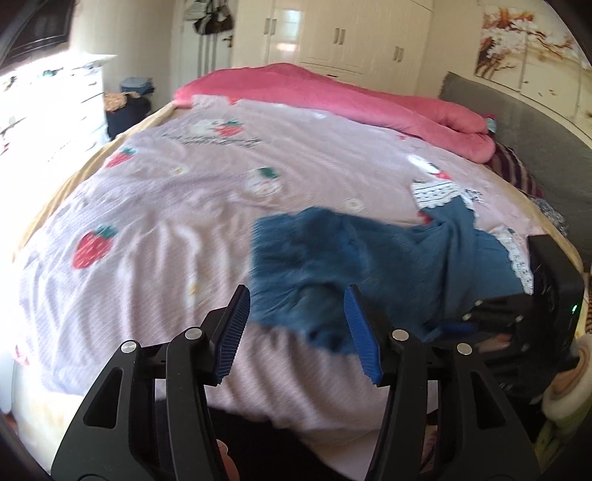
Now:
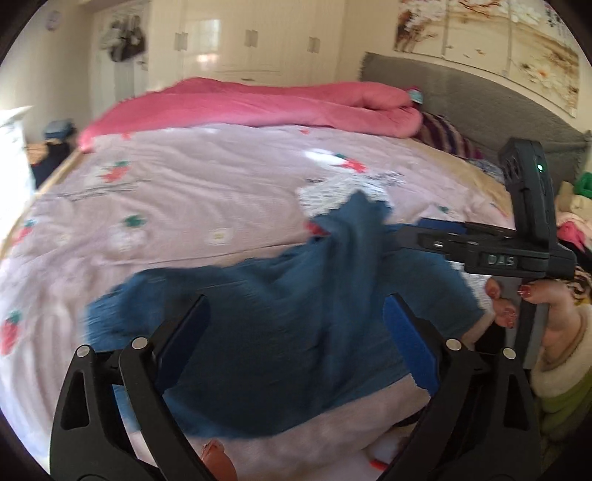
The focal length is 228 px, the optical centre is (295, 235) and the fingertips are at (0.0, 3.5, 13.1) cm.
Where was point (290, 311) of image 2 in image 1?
[429, 265]
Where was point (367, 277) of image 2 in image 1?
[469, 260]
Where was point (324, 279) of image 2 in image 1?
[446, 253]
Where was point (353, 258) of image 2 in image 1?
[461, 244]
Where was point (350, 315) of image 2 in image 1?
[460, 284]
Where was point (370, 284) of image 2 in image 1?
[470, 266]
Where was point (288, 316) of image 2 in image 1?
[428, 269]
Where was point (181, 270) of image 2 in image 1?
[348, 215]
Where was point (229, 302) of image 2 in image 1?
[383, 249]
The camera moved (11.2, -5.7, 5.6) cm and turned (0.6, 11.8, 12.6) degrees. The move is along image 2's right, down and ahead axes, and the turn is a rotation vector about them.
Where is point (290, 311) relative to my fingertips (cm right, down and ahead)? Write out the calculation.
In image 1: (429, 265)
Lens distortion: too large to triangulate
Depth by eye ~ 20.6 cm
Right of the camera ~ -0.5 cm
Down from the camera ~ 7.1 cm
From the fingertips = (right, down, depth) - fingertips = (-0.5, 7.1, 20.6) - (0.0, 3.5, 13.1) = (-0.5, 3.6, 7.5) cm
Between the fingers? no
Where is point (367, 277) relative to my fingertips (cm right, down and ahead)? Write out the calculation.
In image 1: (469, 260)
Lens distortion: too large to triangulate
Depth by eye ~ 23.8 cm
Right of the camera ~ 8.0 cm
Down from the camera ~ 4.6 cm
From the fingertips = (right, down, depth) - fingertips = (8.0, 4.6, 23.8) - (0.0, 3.5, 13.1) = (8.0, 1.1, 10.7) cm
Between the fingers? no
